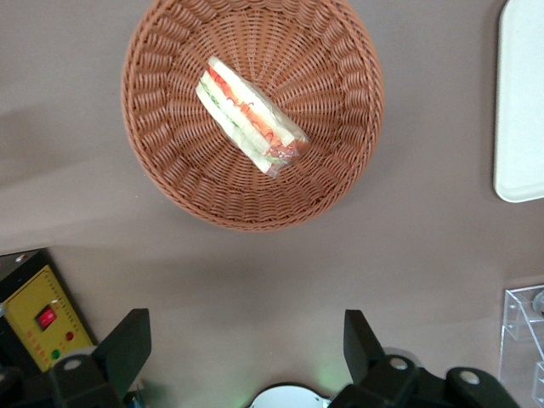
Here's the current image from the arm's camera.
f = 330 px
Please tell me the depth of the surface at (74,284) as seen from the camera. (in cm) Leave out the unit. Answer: 54.1
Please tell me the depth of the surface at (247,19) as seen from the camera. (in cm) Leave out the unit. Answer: 37.0
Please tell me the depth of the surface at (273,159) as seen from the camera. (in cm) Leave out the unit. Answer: 31.6
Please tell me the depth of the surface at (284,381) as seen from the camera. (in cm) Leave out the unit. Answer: 62.1
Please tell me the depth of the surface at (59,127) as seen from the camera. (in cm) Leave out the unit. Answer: 43.8
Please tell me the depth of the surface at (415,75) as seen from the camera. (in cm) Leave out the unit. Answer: 40.3
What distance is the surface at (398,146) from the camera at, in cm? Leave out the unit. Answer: 43.9
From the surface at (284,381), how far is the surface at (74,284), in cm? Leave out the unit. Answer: 41.1
